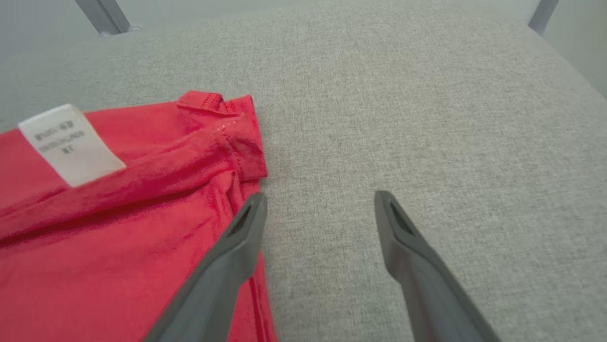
- Suppose the photo fades out column by column, beginning on the left. Is the garment located at (69,287) gone before the middle of the picture?
- yes
- If air were blown at the garment located at (69,287) from the photo's middle outward, which way would the garment located at (69,287) be pushed, left or right?
- left
